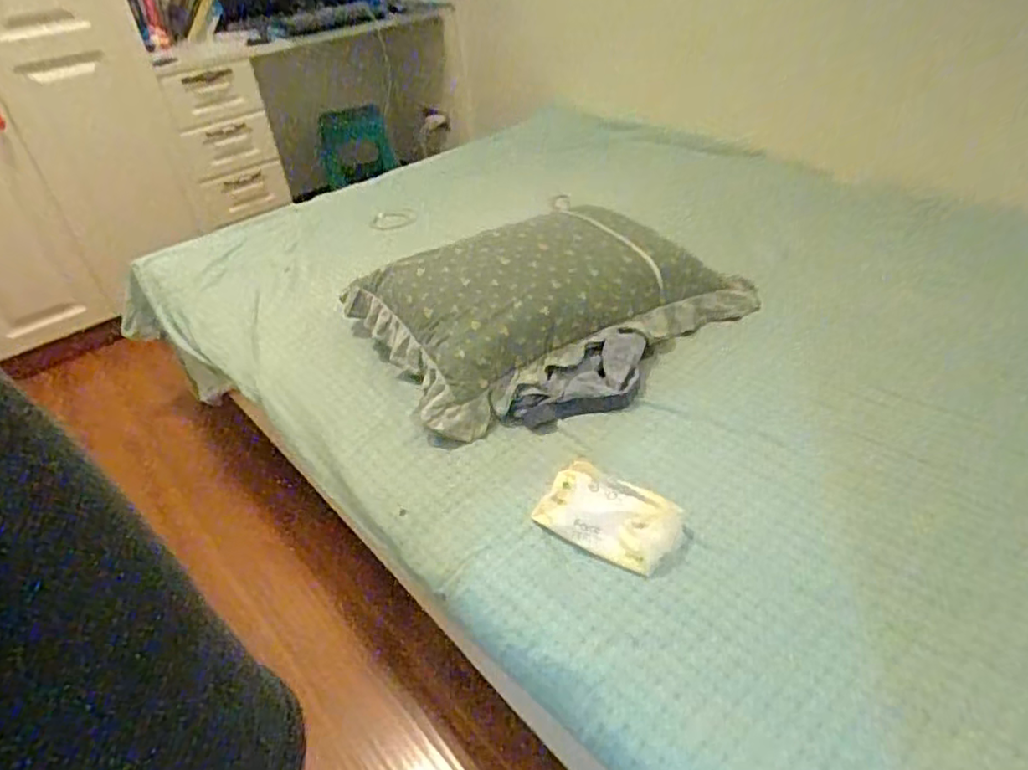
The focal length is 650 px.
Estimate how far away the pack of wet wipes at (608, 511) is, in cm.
82.3
